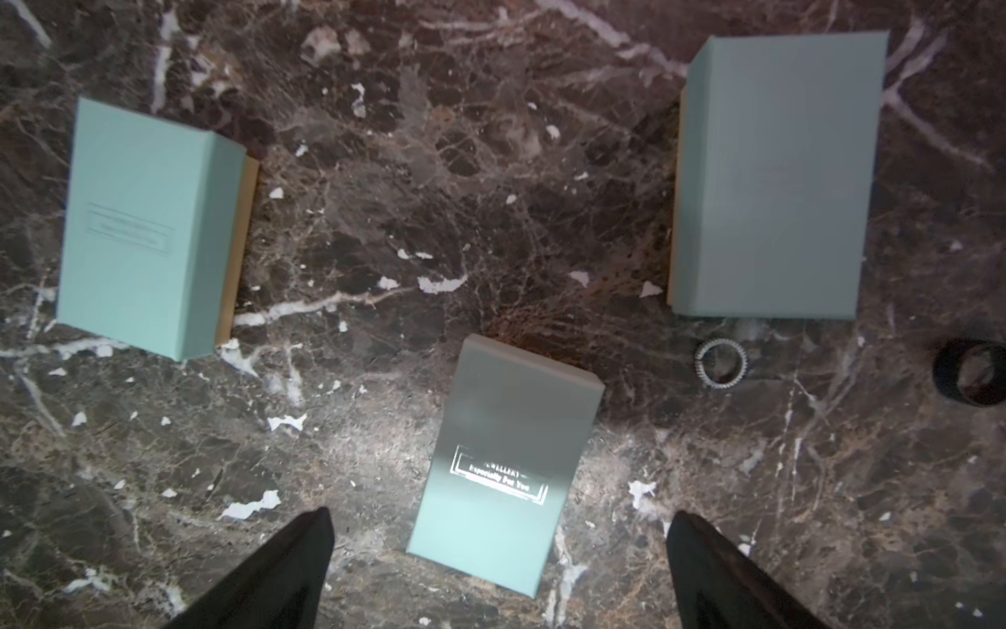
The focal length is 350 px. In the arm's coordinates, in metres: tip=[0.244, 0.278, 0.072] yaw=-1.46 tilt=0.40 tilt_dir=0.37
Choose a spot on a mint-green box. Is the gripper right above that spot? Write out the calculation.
Mint-green box: at (774, 174)
Spot straight below the gripper: (509, 468)
Gap right in the picture: about 0.084 m
Gap up in the picture: about 0.093 m
Picture right, in the arm's axes = (cos(yaw), sin(yaw)) = (cos(-1.46), sin(-1.46)) = (0.111, -0.994)
Picture up, in the arm's axes = (-sin(yaw), cos(yaw)) = (0.994, 0.111)
Move = gap right * picture right + gap up * picture up = 0.084 * (0.111, -0.994) + 0.093 * (0.994, 0.111) = (0.102, -0.073) m
Target = tip + move = (0.244, 0.278) + (0.102, -0.073) = (0.346, 0.205) m
Distance to move = sqrt(0.102^2 + (-0.073)^2) = 0.125 m
Lined up (within 0.02 m)? 0.125 >= 0.02, so no
